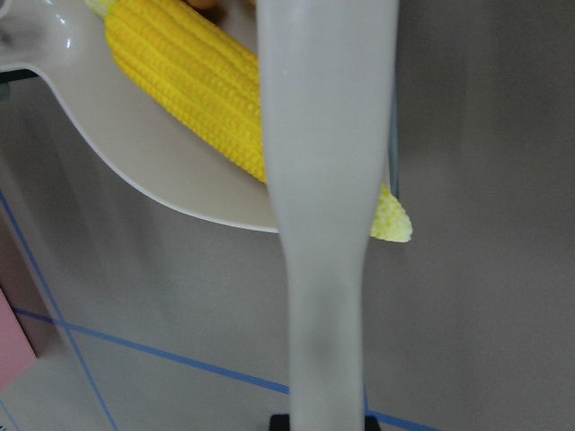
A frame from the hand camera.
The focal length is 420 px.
How far away from the viewer does the spot at (511, 286) sit? Give it in centimetres. Use a full sentence.
The spot at (511, 286) is at a depth of 23.5 centimeters.
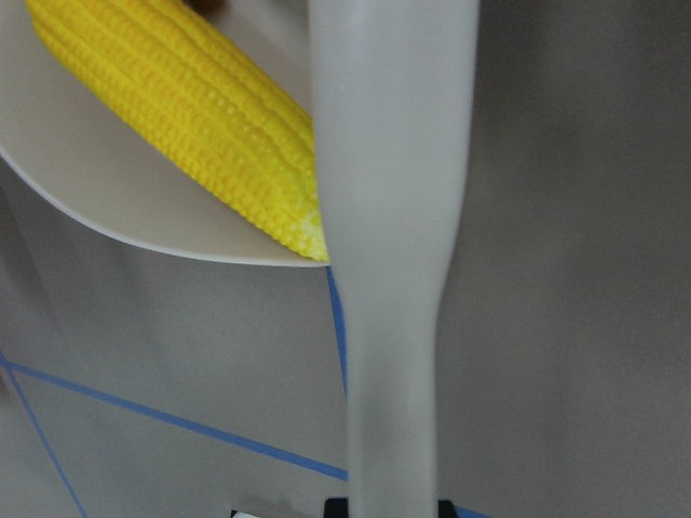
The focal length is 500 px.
How far away from the viewer does the spot at (349, 36) sit? Give it in centimetres. Use a full sentence.
The spot at (349, 36) is at a depth of 10.4 centimeters.
